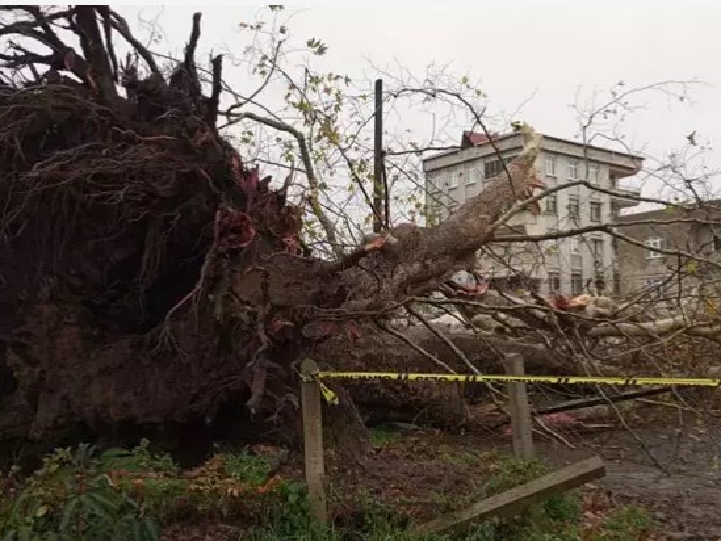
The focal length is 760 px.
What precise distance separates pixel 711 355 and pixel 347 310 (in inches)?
205

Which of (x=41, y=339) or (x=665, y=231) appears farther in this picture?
(x=665, y=231)

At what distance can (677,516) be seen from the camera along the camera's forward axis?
5703 mm

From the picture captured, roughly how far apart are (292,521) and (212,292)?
63.7 inches

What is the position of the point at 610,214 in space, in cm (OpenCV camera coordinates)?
(283, -63, 866)

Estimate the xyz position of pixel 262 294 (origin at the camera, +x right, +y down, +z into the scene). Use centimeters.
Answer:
(-66, 16, 515)

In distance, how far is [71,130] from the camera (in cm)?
516

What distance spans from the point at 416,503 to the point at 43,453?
2.69 meters

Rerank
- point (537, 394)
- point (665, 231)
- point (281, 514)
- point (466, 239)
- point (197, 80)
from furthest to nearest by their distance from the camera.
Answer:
point (537, 394) > point (665, 231) > point (466, 239) > point (197, 80) > point (281, 514)

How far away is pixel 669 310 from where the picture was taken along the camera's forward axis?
844 cm

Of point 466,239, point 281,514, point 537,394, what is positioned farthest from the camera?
point 537,394

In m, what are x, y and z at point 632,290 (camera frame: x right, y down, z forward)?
(3.42, 0.26, 9.63)

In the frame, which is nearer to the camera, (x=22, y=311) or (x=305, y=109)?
(x=22, y=311)

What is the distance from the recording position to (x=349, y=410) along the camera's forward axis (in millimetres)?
5742

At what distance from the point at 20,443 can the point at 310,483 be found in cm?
245

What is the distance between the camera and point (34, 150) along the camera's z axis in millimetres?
5168

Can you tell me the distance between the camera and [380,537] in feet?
13.6

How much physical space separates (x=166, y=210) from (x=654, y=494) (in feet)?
15.2

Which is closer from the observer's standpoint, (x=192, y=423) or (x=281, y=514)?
(x=281, y=514)

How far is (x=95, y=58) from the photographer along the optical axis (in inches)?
197

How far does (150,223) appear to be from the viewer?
519cm

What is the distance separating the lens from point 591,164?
28.2ft

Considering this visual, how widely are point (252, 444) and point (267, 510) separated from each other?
3.89 feet
